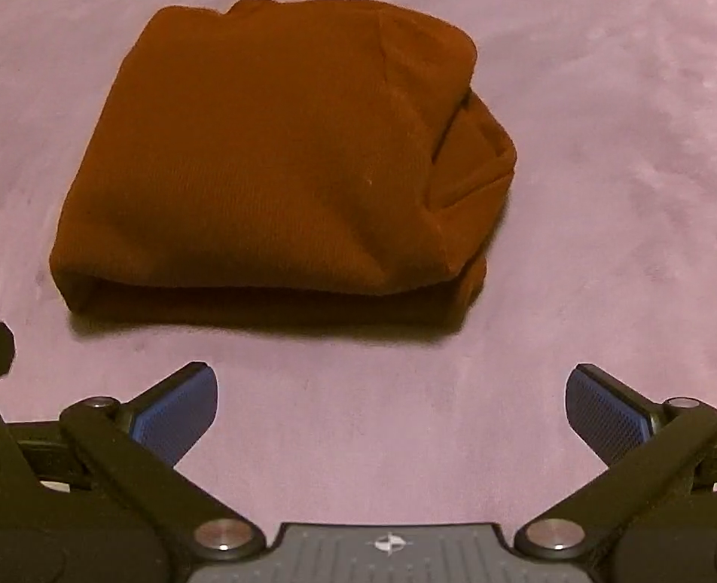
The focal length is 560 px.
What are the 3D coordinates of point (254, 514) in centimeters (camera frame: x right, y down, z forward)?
(-4.7, 10.0, 23.4)

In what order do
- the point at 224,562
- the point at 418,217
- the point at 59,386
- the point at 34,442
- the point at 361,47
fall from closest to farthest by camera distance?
the point at 224,562 < the point at 34,442 < the point at 418,217 < the point at 59,386 < the point at 361,47

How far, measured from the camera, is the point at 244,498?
9.36 inches

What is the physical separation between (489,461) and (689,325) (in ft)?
0.427

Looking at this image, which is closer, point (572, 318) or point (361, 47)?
point (572, 318)

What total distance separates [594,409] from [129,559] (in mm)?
95

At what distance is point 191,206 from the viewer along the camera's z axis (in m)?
0.251

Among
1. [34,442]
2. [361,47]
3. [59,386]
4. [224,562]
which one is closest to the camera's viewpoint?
[224,562]

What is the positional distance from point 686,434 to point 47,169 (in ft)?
1.328

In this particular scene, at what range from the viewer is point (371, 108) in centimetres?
27.5

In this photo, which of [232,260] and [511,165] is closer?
[232,260]

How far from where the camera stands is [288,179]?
10.26 inches

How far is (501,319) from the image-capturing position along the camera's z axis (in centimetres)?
27.4

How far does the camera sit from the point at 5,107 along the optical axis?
395 millimetres

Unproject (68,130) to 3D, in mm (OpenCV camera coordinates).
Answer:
(-221, -116, 372)

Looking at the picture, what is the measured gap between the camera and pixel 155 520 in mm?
62

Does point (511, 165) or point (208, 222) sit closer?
point (208, 222)

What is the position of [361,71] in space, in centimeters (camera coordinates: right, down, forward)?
(0.1, -12.0, 29.3)

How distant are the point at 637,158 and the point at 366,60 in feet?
0.600

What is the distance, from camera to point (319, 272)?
248 millimetres

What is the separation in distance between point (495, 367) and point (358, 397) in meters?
0.066

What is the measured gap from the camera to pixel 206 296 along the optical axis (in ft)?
0.932

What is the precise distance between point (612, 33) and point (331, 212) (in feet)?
1.008
